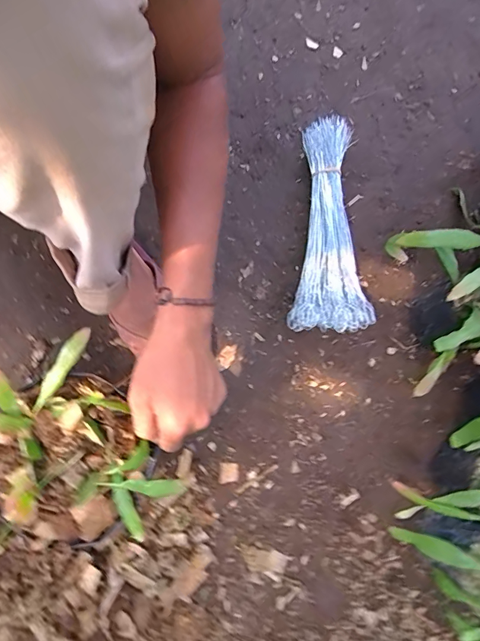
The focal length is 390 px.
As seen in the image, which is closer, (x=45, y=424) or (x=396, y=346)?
(x=45, y=424)

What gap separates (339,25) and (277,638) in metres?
0.88

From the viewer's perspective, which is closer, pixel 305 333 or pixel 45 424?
pixel 45 424

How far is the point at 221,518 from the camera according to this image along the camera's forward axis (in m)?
0.51

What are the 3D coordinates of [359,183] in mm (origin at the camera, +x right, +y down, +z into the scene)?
(177, -203, 602)

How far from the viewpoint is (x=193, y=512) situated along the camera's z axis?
500 mm

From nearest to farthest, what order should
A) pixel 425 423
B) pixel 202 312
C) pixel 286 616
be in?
pixel 202 312 → pixel 286 616 → pixel 425 423

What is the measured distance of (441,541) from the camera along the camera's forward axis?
0.45m

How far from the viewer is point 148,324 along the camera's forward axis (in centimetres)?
46.8

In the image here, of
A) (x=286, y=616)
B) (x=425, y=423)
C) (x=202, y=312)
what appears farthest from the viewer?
(x=425, y=423)

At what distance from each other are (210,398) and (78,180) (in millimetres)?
212

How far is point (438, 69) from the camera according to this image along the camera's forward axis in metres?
0.62

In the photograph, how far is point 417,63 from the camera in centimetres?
62.4

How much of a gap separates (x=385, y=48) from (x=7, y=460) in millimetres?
763

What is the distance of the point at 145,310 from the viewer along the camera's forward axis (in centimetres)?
47.0

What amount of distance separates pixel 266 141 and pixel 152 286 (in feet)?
0.96

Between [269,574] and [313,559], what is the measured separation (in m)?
0.06

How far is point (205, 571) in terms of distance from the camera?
0.48 m

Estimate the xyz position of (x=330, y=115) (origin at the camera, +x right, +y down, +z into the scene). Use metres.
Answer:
(0.121, -0.274, 0.543)

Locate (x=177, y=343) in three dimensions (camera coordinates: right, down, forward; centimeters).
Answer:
(-5.3, 1.9, 32.8)

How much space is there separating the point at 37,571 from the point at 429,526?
1.563 ft

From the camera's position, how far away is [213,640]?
46.5cm
